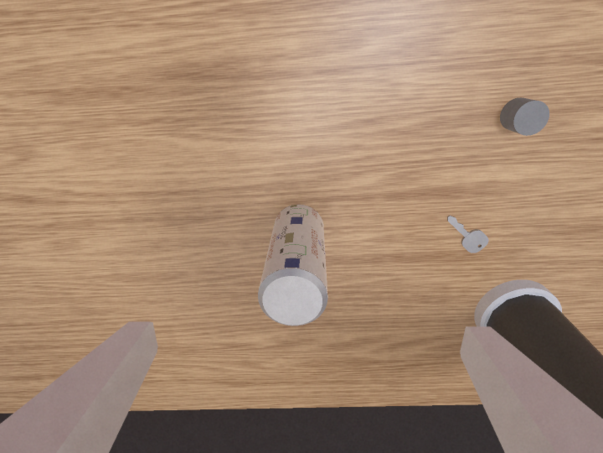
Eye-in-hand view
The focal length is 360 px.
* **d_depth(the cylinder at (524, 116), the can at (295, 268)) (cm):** 5.0
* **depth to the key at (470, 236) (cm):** 38.6
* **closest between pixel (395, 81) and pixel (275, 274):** pixel (275, 274)
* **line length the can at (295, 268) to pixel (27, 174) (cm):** 31.5
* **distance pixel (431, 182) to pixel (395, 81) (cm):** 10.6
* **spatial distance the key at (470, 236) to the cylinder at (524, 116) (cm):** 13.1
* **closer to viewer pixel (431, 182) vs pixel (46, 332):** pixel (431, 182)
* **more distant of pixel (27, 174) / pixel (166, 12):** pixel (27, 174)
